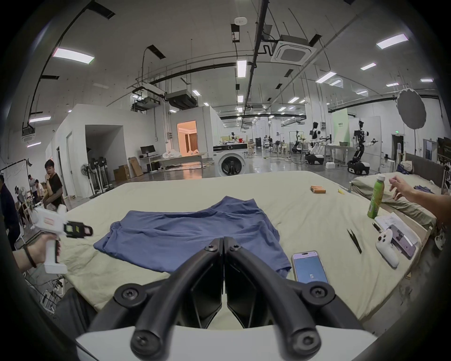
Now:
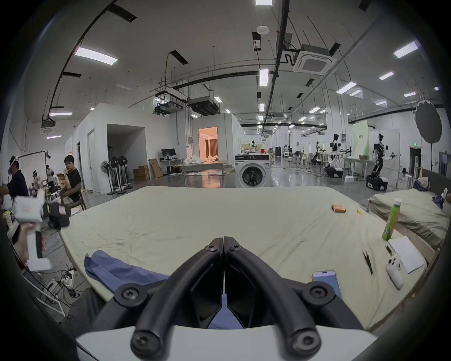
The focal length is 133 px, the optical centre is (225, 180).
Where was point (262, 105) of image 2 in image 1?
[241, 97]
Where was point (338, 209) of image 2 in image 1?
[317, 189]
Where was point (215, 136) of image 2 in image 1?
[195, 130]
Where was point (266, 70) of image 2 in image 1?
[244, 61]
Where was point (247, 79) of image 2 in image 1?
[225, 71]
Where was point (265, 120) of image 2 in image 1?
[245, 112]
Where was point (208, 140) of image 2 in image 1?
[187, 135]
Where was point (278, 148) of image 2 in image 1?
[258, 139]
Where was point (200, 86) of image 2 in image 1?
[178, 80]
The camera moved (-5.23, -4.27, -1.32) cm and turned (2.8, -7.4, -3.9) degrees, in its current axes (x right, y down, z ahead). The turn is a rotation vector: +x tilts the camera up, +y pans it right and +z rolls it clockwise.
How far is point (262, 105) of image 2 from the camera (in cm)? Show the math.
In image 1: (241, 97)
Lens distortion: too large to triangulate
Estimated depth ≈ 679.5 cm
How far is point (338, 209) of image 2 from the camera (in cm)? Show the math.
In image 1: (317, 189)
Lens distortion: too large to triangulate
Estimated depth ≈ 57.8 cm
